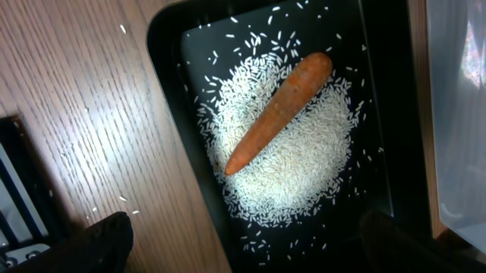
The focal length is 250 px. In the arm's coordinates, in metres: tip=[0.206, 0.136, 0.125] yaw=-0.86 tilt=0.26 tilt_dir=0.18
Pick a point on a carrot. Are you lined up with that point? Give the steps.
Carrot: pixel (302, 84)
Where the gripper would land: (224, 140)
Error right in the picture ≈ 0.060 m
Error up in the picture ≈ 0.051 m
Picture right, in the arm's axes = (cos(yaw), sin(yaw)) = (cos(-0.86), sin(-0.86)) = (0.652, -0.758)
Picture up, in the arm's axes = (-sin(yaw), cos(yaw)) = (0.758, 0.652)
Move = error right × picture right + error up × picture up = 0.060 × (0.652, -0.758) + 0.051 × (0.758, 0.652) = (0.078, -0.012) m
Target = tip + move = (0.206, 0.136) + (0.078, -0.012) = (0.284, 0.124) m
Distance to move = √(0.078² + (-0.012)²) = 0.079 m
Lined up (within 0.02 m)? 0.079 ≥ 0.02, so no
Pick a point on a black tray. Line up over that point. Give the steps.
Black tray: pixel (390, 177)
Where the gripper would land: (224, 140)
Error right in the picture ≈ 0.170 m
Error up in the picture ≈ -0.042 m
Picture right, in the arm's axes = (cos(yaw), sin(yaw)) = (cos(-0.86), sin(-0.86)) = (0.652, -0.758)
Picture up, in the arm's axes = (-sin(yaw), cos(yaw)) = (0.758, 0.652)
Move = error right × picture right + error up × picture up = 0.170 × (0.652, -0.758) + (-0.042) × (0.758, 0.652) = (0.079, -0.156) m
Target = tip + move = (0.206, 0.136) + (0.079, -0.156) = (0.285, -0.020) m
Distance to move = √(0.079² + (-0.156)²) = 0.175 m
Lined up before moving (within 0.02 m)? 0.175 ≥ 0.02, so no
